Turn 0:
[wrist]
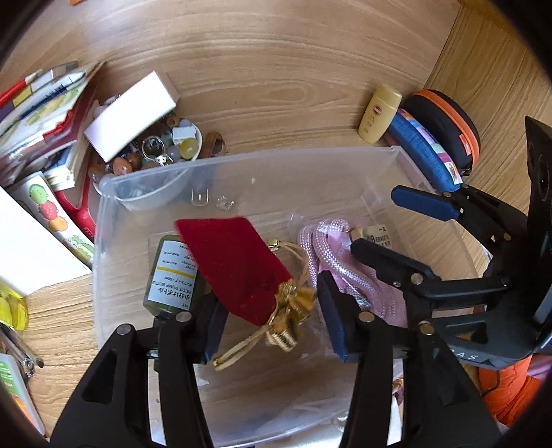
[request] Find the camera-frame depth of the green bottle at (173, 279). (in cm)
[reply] Approximately 11.6 cm
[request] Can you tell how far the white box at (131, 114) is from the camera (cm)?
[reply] Approximately 10.8 cm
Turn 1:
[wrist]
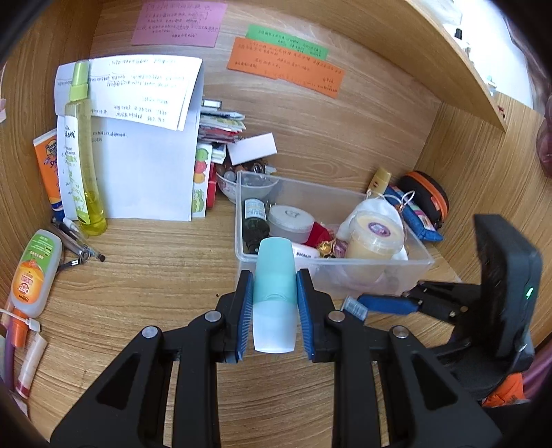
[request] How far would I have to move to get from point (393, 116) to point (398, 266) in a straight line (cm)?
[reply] Approximately 37.5 cm
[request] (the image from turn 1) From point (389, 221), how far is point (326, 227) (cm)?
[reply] Approximately 13.3 cm
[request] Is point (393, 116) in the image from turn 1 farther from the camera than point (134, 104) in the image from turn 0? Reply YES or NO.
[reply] YES
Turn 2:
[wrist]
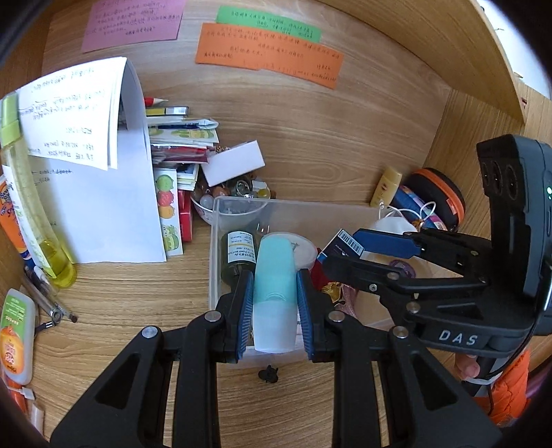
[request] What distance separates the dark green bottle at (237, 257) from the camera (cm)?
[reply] Approximately 20.1 cm
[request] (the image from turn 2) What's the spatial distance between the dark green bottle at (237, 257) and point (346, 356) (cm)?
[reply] Approximately 15.7 cm
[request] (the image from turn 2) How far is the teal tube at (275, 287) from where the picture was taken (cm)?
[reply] Approximately 10.9 cm
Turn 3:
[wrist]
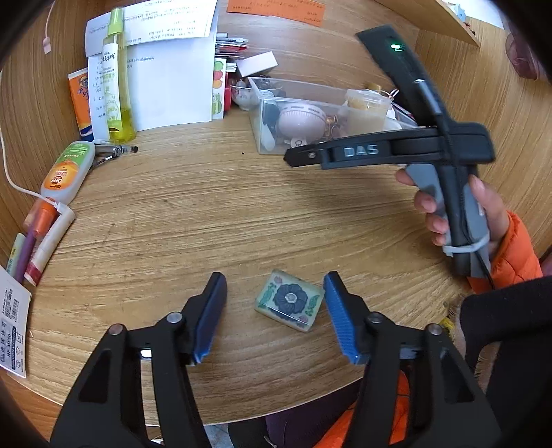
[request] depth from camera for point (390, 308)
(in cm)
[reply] Approximately 12.8 cm
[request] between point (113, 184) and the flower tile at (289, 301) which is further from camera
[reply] Point (113, 184)
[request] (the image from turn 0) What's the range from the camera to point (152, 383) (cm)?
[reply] Approximately 10.6 cm
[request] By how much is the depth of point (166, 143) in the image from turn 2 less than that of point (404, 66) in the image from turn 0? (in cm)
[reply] 6.9 cm
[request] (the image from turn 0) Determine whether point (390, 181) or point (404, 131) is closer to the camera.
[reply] Point (390, 181)
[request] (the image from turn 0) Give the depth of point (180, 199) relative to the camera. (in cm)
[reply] Approximately 15.7 cm
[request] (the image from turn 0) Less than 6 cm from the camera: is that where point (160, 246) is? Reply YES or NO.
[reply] NO
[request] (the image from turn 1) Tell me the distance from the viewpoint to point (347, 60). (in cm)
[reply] Approximately 29.6 cm
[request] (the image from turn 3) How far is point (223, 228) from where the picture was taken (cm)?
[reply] Approximately 16.1 cm
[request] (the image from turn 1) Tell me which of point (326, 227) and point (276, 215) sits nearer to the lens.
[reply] Point (276, 215)
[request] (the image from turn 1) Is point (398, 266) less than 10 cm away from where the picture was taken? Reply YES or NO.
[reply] NO
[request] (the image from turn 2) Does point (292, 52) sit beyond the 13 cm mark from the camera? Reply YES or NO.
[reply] YES
